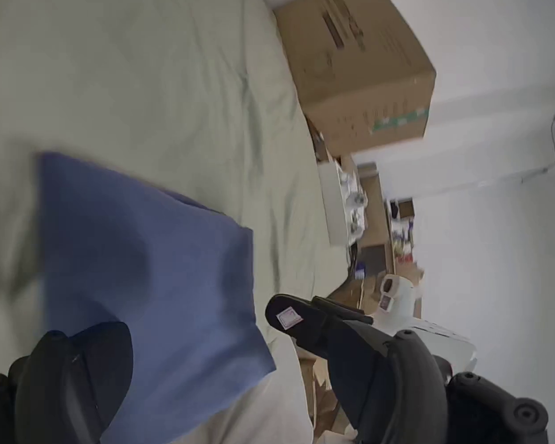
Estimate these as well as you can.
[INFO] sensor-to-spot at pixel <167, 155> distance (inches): 8.2
[INFO] sensor-to-spot at pixel <316, 264> distance (inches): 25.3
[INFO] sensor-to-spot at pixel <408, 45> distance (inches): 26.7
[INFO] sensor-to-spot at pixel <401, 167> distance (inches): 102.6
